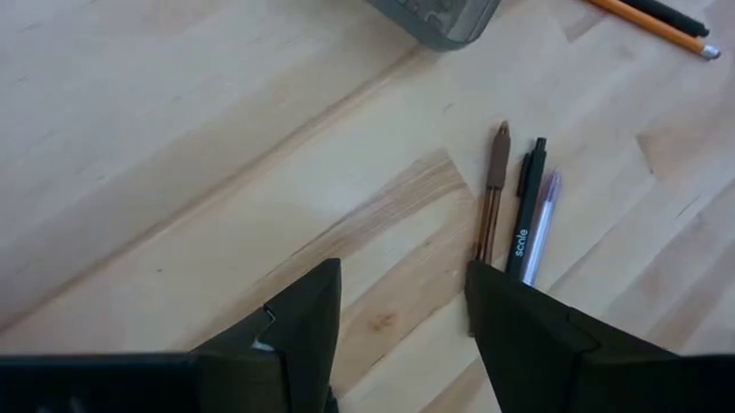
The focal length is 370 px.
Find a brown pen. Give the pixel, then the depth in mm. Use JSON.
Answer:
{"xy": [494, 195], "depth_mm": 246}

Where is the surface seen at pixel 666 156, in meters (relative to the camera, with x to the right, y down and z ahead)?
(0.238, -0.040, 0.293)

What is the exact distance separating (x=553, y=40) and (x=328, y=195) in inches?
7.64

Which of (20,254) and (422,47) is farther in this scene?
(422,47)

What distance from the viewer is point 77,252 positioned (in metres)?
0.187

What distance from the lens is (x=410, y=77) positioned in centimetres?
23.3

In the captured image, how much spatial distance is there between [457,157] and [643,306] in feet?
0.655

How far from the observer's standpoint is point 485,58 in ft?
0.811

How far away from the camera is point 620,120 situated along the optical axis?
0.918 feet

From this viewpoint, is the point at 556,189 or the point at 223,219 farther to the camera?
the point at 556,189

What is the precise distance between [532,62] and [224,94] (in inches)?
8.00

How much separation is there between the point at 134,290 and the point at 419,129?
0.184m

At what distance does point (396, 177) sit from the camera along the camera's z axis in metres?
0.231

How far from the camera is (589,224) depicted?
0.273 metres

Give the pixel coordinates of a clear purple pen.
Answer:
(542,218)

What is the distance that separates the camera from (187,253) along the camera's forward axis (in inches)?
7.88

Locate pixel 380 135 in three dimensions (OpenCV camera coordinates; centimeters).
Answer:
(0.8, -4.3, 22.8)

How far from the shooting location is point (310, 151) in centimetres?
21.7

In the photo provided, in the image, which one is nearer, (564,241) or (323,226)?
(323,226)
